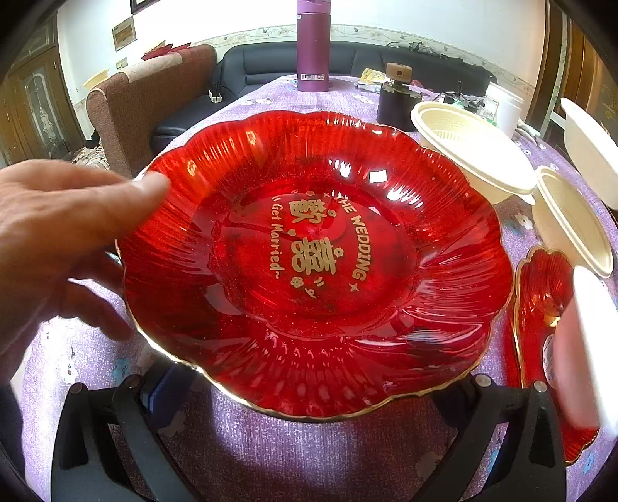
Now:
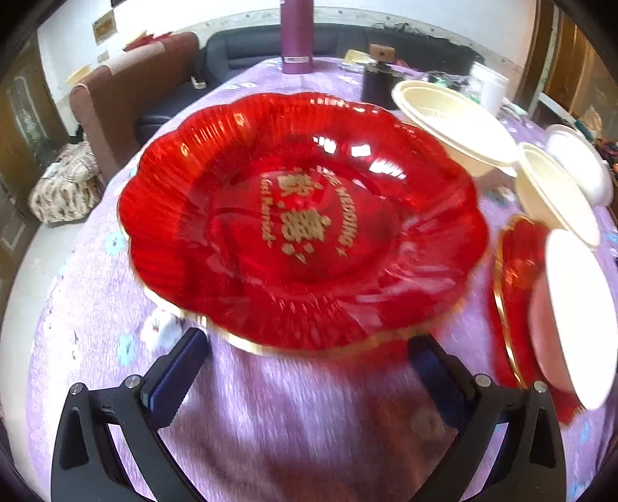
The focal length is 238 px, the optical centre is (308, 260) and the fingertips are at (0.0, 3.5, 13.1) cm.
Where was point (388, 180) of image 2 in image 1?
[406, 208]
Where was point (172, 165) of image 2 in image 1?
[178, 183]
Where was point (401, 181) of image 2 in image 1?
[419, 210]
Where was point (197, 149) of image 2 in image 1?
[206, 167]
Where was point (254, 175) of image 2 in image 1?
[264, 198]
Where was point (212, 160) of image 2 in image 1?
[221, 180]
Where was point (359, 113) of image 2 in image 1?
[377, 136]
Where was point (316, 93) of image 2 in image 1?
[331, 113]
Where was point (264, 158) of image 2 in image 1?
[275, 180]
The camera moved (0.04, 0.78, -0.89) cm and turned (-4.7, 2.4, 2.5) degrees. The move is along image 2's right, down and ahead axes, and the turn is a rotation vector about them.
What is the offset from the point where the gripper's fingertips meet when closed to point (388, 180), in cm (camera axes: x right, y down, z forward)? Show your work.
Match in image 1: (406, 208)
Lens distortion: small
Corrected for the turn = (406, 208) rotated by (4.7, -2.4, -2.5) degrees = (394, 184)
Parallax in x = 394 - 388 = 6 px, too small to triangulate
Estimated depth ~ 15.9 cm
Right of the camera ~ 5.9 cm
Down from the camera ~ -5.8 cm
From the fingertips = (right, down, depth) - fingertips = (5.9, -5.8, 15.9) - (0.0, 3.5, 13.1) = (5.9, -9.3, 2.8) cm
Would the fingertips close on that exact spot? no
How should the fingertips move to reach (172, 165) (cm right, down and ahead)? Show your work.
Match in image 1: (178, 183)
Lens distortion: too large to triangulate
Estimated depth ~ 12.4 cm
Right of the camera ~ -8.6 cm
Down from the camera ~ -6.0 cm
From the fingertips = (right, down, depth) - fingertips = (-8.6, -6.0, 12.4) - (0.0, 3.5, 13.1) = (-8.6, -9.5, -0.7) cm
Would the fingertips close on that exact spot? no
